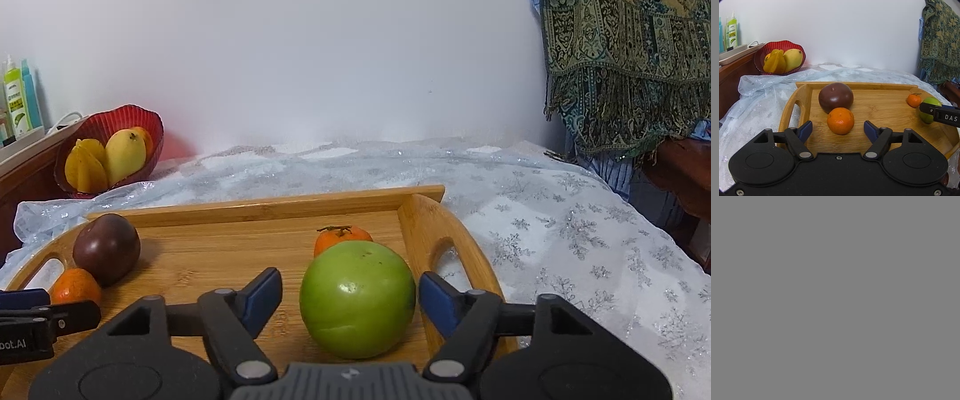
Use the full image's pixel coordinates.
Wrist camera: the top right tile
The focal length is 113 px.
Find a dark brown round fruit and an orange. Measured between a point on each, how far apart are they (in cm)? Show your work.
Dark brown round fruit: pixel (835, 97), depth: about 19.2 cm
Orange: pixel (840, 121), depth: about 15.9 cm
Difference across the image: about 3.4 cm
Depth difference = 19.2 - 15.9 = 3.3 cm
Distance = sqrt(difference across the image^2 + depth difference^2) = sqrt(3.4^2 + 3.3^2) = 4.7 cm
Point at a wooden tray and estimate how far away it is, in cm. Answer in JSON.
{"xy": [884, 108], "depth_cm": 23.7}
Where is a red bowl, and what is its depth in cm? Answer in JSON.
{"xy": [782, 45], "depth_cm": 44.4}
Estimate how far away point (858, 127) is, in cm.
19.0
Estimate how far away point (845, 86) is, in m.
0.21
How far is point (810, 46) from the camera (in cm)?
52.9
